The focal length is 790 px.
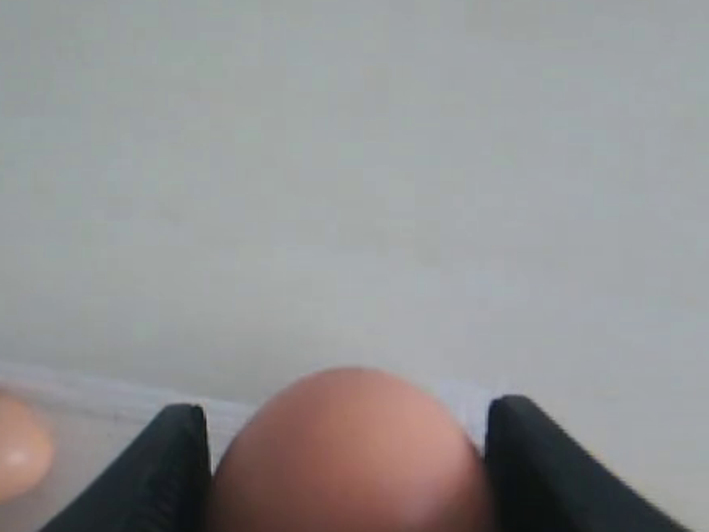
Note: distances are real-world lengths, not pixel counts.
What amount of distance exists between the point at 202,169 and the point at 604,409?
0.205m

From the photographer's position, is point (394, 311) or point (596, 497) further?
point (394, 311)

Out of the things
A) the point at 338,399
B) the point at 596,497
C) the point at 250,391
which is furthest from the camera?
the point at 250,391

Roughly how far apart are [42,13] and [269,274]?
0.195 metres

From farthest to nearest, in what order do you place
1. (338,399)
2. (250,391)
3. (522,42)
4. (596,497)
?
(522,42) > (250,391) > (338,399) > (596,497)

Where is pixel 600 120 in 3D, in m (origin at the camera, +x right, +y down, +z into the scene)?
(0.110, -0.065, 0.356)

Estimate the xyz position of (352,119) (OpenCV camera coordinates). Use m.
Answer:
(-0.001, -0.069, 0.369)

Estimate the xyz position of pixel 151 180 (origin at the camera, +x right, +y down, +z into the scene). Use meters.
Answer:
(-0.096, -0.040, 0.370)

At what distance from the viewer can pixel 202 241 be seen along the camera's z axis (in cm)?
35.7

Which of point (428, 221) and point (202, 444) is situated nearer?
point (202, 444)

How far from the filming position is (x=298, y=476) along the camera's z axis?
0.103 meters

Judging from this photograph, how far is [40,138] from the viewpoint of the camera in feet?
1.260

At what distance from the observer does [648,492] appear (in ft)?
0.993

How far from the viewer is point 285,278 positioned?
1.137 ft

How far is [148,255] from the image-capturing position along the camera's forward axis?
1.172 ft

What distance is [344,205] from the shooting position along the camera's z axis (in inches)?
13.98

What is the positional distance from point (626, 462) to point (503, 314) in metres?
0.072

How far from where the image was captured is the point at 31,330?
1.148 feet

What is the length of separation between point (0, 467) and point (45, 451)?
0.019 m

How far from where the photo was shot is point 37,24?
1.334 feet

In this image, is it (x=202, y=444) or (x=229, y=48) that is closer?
(x=202, y=444)

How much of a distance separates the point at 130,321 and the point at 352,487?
265 millimetres
